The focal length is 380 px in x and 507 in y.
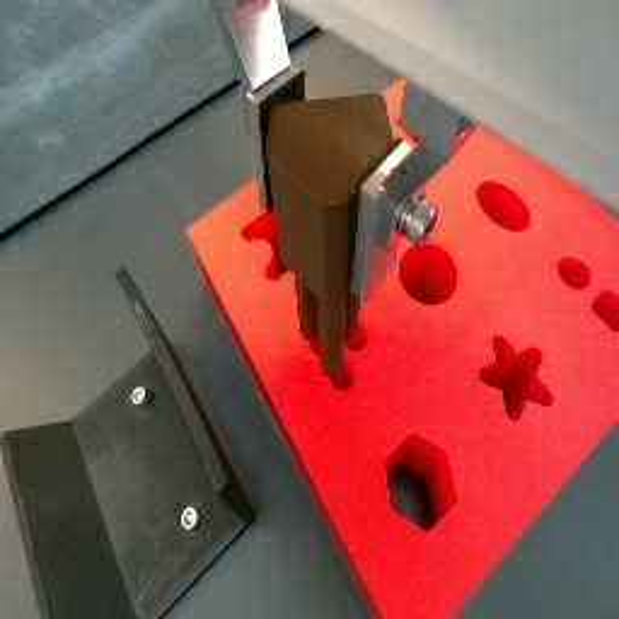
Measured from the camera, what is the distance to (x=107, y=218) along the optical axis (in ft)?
1.110

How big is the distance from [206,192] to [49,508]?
21.7 cm

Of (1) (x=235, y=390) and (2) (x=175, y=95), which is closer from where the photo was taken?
(1) (x=235, y=390)

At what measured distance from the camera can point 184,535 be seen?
0.223 m

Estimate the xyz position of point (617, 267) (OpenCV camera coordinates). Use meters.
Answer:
(0.189, -0.019, 0.224)

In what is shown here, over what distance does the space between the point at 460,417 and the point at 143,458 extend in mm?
194

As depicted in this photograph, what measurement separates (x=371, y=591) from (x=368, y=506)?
0.027 m

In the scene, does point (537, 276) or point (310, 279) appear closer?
point (310, 279)

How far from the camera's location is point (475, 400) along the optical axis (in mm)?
199

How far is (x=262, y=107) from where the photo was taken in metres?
0.129

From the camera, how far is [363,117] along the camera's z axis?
12.3 cm

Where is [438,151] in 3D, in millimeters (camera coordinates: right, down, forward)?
(36, -31, 99)

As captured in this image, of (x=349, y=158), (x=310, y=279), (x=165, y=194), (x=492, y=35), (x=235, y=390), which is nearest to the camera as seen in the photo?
(x=492, y=35)

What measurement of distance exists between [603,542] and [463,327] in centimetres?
12.0

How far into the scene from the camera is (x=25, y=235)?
337 millimetres

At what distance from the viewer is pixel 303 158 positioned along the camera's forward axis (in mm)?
119

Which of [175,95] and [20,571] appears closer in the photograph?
[20,571]

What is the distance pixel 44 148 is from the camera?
341 mm

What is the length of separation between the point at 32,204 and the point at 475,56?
0.391m

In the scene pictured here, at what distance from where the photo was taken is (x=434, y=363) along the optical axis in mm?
209

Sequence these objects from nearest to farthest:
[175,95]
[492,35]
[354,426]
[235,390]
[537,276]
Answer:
[492,35] → [354,426] → [537,276] → [235,390] → [175,95]

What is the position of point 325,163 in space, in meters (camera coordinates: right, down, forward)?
(0.007, -0.034, 0.117)

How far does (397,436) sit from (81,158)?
0.339 metres
